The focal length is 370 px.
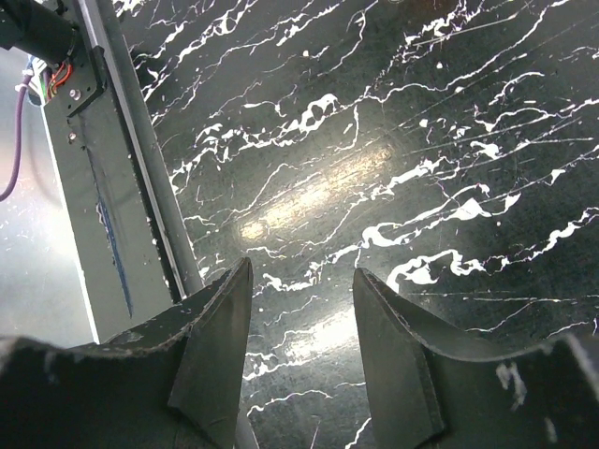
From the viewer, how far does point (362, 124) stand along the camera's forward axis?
320 millimetres

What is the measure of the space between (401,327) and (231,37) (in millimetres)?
393

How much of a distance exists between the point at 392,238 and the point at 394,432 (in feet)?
0.751

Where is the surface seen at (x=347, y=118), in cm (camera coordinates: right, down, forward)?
(4.0, -9.8, 32.6)

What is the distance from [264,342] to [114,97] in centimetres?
35.6

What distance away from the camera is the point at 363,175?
0.315 meters

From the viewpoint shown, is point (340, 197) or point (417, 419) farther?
point (340, 197)

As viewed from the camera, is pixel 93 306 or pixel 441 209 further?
pixel 93 306

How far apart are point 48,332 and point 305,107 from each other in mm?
427

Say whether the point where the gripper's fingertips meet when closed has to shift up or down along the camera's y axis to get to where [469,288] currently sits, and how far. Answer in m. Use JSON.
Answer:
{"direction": "down", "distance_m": 0.026}

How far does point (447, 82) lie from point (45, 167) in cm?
51.6

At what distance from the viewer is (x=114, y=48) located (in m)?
0.469

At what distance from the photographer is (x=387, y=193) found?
30.5 cm

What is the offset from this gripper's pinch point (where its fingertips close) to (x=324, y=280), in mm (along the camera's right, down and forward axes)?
(20, 26, 172)

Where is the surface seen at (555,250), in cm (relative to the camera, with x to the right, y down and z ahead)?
(17.6, 1.5, 25.3)

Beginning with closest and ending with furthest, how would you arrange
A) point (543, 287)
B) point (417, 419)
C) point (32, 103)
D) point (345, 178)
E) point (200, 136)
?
point (417, 419) → point (543, 287) → point (345, 178) → point (200, 136) → point (32, 103)

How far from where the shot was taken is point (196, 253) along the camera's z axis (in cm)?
38.1

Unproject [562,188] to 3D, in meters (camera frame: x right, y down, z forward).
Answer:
(0.182, -0.028, 0.255)

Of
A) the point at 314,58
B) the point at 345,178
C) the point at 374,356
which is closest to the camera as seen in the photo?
the point at 374,356

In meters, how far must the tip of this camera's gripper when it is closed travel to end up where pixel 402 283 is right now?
0.168

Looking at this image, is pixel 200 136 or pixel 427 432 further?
pixel 200 136

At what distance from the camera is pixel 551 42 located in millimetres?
266

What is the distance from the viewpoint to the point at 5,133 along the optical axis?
55.0 centimetres

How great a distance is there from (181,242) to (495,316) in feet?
0.996

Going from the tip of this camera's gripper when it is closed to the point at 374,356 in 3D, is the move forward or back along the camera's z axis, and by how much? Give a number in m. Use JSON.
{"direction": "back", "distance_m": 0.047}

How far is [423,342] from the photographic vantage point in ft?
0.242

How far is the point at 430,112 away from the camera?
0.297 metres
